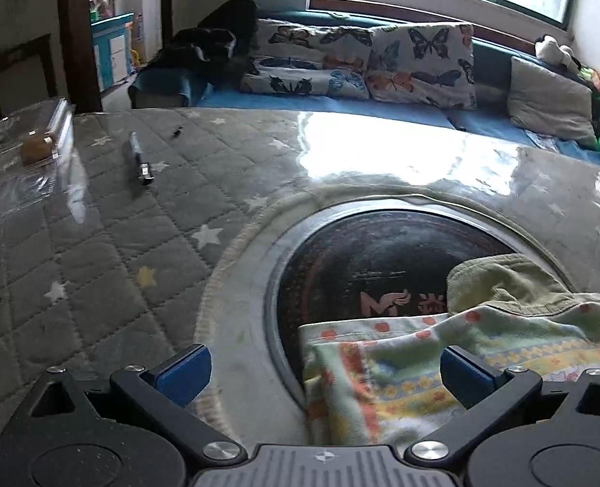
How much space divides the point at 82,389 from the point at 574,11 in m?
3.439

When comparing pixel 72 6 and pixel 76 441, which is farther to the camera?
pixel 72 6

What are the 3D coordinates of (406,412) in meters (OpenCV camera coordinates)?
(0.054, 0.087, 0.165)

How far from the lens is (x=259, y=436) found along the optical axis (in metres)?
0.164

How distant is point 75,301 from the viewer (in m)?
0.220

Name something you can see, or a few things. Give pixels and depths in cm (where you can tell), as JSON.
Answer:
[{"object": "dark round inset", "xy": [372, 260], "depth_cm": 26.8}, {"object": "folded garment", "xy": [507, 356], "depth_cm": 17.9}, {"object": "pen", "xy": [139, 159], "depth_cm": 35.4}, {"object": "table", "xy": [83, 260], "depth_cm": 25.1}, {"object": "clear plastic box", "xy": [21, 155]}]

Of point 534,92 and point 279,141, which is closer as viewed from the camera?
point 279,141

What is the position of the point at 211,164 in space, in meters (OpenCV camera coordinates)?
(-0.094, -0.083, 0.364)

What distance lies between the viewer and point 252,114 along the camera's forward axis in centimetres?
47.9

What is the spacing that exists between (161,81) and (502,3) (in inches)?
99.59

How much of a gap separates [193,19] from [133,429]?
2153mm

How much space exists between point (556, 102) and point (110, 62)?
11.295 feet

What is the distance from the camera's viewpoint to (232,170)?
1.168 ft

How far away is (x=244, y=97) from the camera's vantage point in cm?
145.0

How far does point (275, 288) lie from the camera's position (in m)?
0.243

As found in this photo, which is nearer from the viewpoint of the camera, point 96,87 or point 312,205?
point 312,205

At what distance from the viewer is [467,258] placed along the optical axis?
0.898ft

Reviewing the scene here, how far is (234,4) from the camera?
1.483 metres
